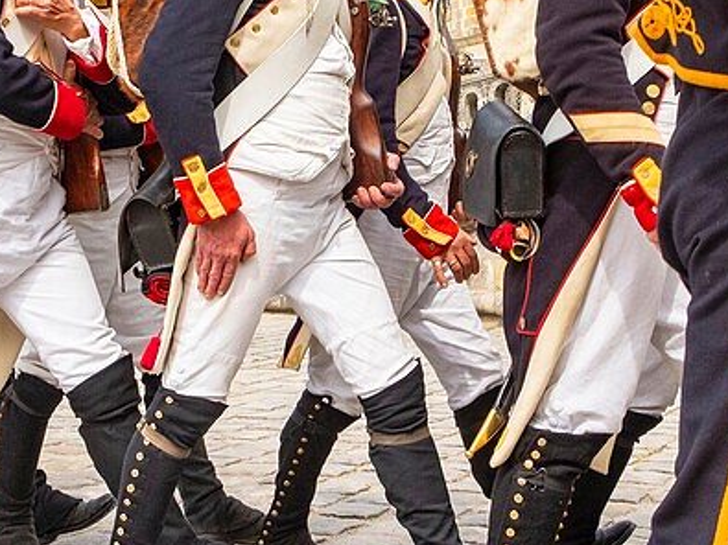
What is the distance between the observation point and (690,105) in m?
2.43

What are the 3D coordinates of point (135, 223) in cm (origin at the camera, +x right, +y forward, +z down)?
(-62, 482, -13)

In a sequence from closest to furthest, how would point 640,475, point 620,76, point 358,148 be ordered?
point 620,76 → point 358,148 → point 640,475

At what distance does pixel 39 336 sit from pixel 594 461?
5.20 feet

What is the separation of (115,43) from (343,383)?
124cm

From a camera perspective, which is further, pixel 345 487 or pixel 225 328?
pixel 345 487

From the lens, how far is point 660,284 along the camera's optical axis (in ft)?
13.7

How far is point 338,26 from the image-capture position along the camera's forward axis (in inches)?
183

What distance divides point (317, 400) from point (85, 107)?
1089 mm

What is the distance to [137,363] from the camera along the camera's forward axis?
6012mm

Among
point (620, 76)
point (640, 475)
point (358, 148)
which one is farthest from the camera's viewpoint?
point (640, 475)

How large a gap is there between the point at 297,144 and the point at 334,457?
10.4 ft

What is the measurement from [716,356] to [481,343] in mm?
2965

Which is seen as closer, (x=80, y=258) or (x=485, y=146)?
(x=485, y=146)

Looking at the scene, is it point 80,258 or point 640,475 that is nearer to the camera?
point 80,258

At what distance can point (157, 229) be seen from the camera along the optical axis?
15.8ft

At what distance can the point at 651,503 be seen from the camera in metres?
6.15

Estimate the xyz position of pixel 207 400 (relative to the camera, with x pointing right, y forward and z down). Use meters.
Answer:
(-0.39, 4.45, 0.32)

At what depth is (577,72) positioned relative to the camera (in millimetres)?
3942

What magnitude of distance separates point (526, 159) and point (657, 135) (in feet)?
1.29

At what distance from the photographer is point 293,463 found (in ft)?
17.2

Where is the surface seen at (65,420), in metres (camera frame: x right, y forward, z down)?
(-1.44, 8.58, 0.71)

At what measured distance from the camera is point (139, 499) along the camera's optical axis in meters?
4.40
